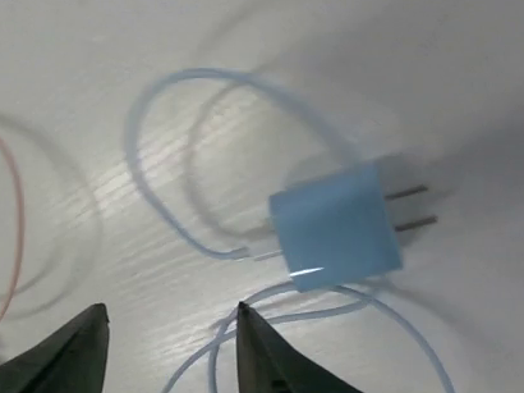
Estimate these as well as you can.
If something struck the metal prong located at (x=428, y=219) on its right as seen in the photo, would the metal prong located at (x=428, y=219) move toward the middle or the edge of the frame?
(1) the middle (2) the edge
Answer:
(1)
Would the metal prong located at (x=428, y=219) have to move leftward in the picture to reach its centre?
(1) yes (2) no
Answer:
(1)
